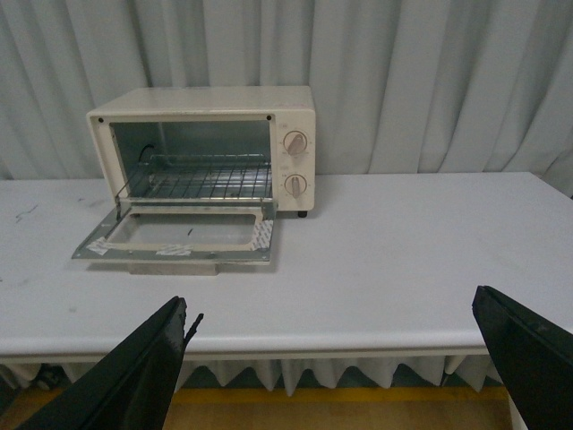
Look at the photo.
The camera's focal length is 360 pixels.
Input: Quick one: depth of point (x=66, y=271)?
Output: 52.5 centimetres, roughly.
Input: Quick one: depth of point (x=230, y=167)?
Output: 73.3 centimetres, roughly.
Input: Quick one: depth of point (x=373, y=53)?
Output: 66.0 centimetres, roughly.
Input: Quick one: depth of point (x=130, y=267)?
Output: 50.8 centimetres, roughly.
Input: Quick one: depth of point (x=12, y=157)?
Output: 77.4 centimetres, roughly.
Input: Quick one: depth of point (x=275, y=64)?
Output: 67.2 centimetres, roughly.
